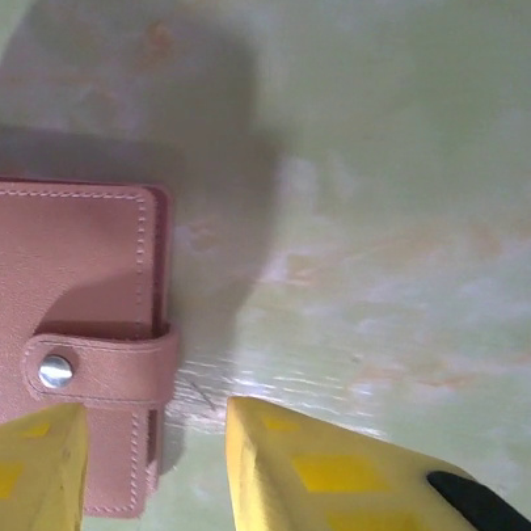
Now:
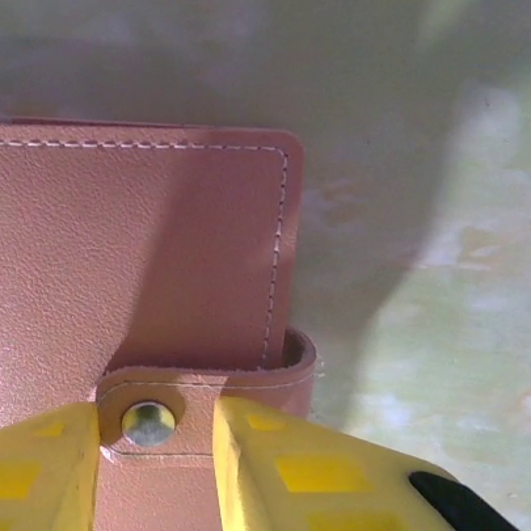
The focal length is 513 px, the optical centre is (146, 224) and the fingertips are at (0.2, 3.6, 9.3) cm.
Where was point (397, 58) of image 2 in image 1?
[233, 140]
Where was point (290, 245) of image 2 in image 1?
[149, 260]
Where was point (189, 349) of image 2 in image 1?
[84, 324]
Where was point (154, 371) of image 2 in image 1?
[58, 336]
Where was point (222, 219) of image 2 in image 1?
[103, 240]
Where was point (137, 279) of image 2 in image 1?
[53, 278]
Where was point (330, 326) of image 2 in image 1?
[203, 323]
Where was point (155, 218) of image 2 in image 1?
[65, 240]
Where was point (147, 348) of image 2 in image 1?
[57, 322]
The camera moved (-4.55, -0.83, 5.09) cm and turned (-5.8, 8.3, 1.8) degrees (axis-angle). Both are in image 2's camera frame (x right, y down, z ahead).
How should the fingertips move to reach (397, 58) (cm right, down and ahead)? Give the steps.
Same point in image 1: (233, 140)
Lens distortion: small
With the camera's turn undone = (233, 140) rotated by (5.8, -8.3, -1.8) degrees = (155, 85)
Disparity in x = 155 - 397 = -242 px
Pixels from centre = 155 - 146 = 9 px
Depth = (focal length × move right - pixels from centre × move ahead) / disparity = (513 × (-4.55) - 9 × 5.09) / (-242) = (-2334.15 - 45.81) / (-242) = -2379.96 / (-242) = 9.8 cm
Right of the camera = (x - centre x) × depth / focal length = (397 - 146) × 9.8 / 513 = 4.8 cm
Down from the camera = (y - centre y) × depth / focal length = (58 - 224) × 9.8 / 513 = -3.2 cm
From the fingertips = (right, down, depth) - fingertips = (4.8, -3.2, 9.8) - (0.2, 3.6, 9.3) = (4.6, -6.8, 0.5) cm
Would closing now pinch that exact spot? no
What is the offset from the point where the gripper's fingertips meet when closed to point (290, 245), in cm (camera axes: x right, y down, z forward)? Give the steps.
Same point in image 1: (149, 260)
Lens distortion: small
With the camera's turn undone = (149, 260) rotated by (5.8, -8.3, -1.8) degrees = (75, 209)
Disparity in x = 75 - 290 = -215 px
Pixels from centre = 75 - 146 = -71 px
Depth = (focal length × move right - pixels from centre × move ahead) / disparity = (513 × (-4.55) - (-71) × 5.09) / (-215) = (-2334.15 - (-361.39)) / (-215) = -1972.76 / (-215) = 9.2 cm
Right of the camera = (x - centre x) × depth / focal length = (290 - 146) × 9.2 / 513 = 2.6 cm
Down from the camera = (y - centre y) × depth / focal length = (245 - 224) × 9.2 / 513 = 0.4 cm
From the fingertips = (right, down, depth) - fingertips = (2.6, 0.4, 9.2) - (0.2, 3.6, 9.3) = (2.4, -3.2, -0.1) cm
Would closing now pinch that exact spot? no
